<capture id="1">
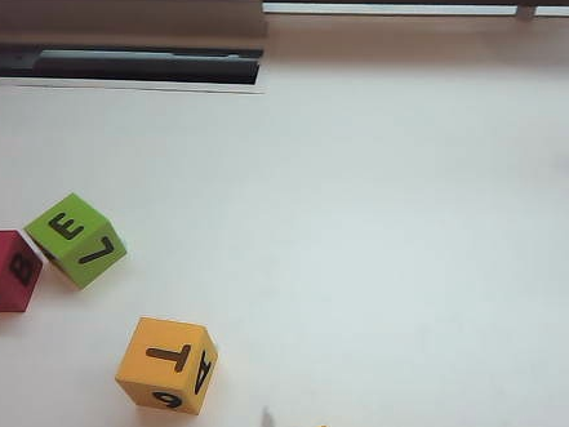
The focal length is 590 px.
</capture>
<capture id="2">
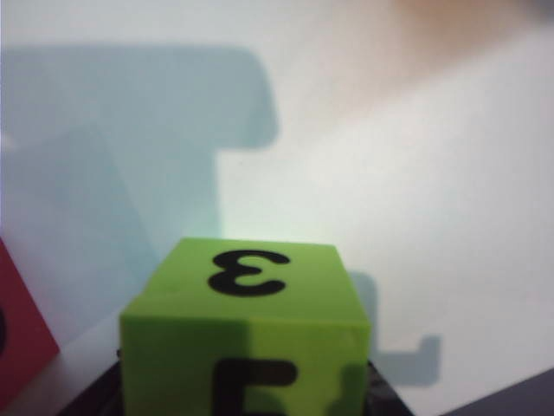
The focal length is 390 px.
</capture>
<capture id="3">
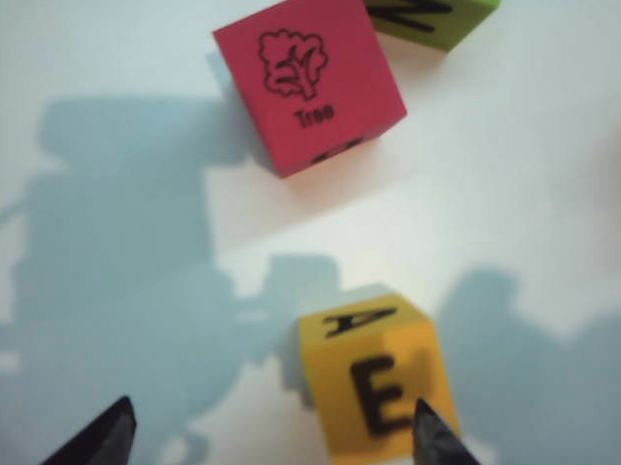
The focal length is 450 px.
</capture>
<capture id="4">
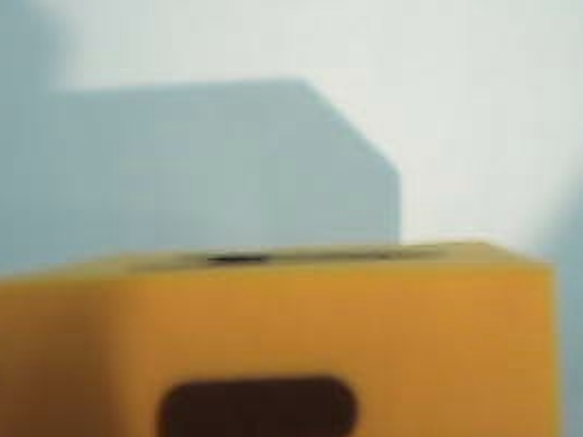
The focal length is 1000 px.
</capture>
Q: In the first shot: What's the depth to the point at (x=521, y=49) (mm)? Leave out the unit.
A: 684
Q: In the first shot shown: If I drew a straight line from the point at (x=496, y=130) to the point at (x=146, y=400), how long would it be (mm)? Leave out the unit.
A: 427
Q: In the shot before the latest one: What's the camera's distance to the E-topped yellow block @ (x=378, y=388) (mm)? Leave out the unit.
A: 165
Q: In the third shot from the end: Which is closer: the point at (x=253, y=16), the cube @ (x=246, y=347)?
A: cube @ (x=246, y=347)
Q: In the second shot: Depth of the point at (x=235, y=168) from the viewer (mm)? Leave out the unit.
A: 121
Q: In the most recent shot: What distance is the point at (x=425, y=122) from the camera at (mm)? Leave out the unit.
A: 159
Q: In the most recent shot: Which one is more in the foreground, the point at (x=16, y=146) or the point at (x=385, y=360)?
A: point at (x=385, y=360)
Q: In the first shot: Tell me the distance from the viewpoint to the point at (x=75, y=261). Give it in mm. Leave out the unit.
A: 512
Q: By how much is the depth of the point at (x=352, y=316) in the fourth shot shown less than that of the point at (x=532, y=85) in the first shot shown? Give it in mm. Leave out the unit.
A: 563
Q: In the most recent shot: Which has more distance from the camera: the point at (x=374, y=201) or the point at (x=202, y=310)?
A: point at (x=374, y=201)
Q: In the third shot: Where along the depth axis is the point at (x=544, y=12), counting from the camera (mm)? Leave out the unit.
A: 203
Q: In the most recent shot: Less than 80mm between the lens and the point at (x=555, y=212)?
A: No
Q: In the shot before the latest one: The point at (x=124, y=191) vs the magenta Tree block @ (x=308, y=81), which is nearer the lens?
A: magenta Tree block @ (x=308, y=81)
